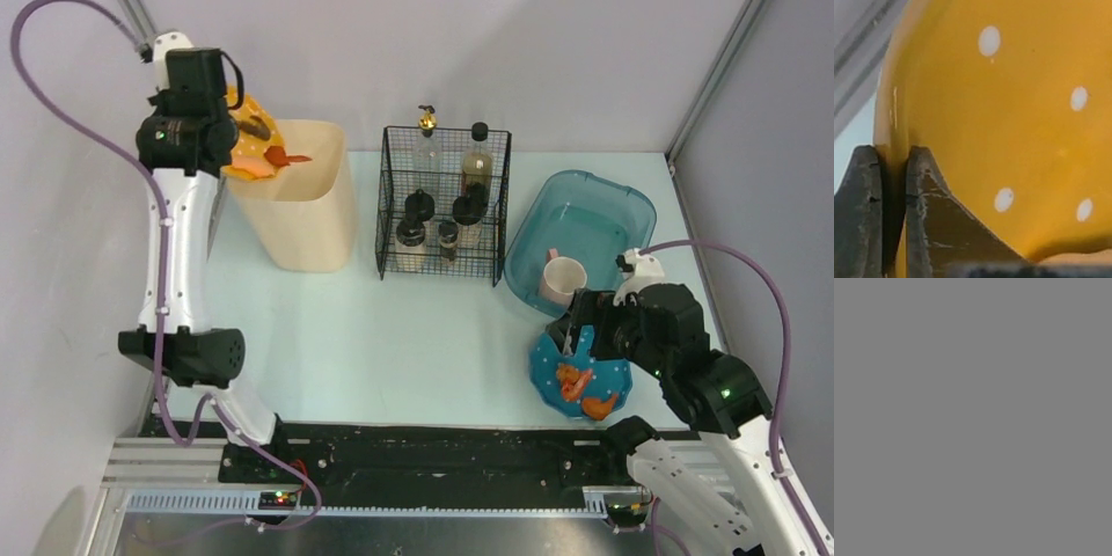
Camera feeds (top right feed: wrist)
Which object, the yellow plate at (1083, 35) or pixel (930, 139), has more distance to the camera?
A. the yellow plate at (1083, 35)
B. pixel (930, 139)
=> A
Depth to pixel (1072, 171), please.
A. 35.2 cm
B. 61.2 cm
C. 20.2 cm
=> C
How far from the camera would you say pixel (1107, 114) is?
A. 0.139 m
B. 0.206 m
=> B
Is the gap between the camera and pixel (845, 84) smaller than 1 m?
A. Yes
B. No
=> A
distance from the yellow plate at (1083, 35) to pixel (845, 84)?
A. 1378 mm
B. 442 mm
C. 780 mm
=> B
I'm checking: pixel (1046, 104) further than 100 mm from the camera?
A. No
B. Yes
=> B
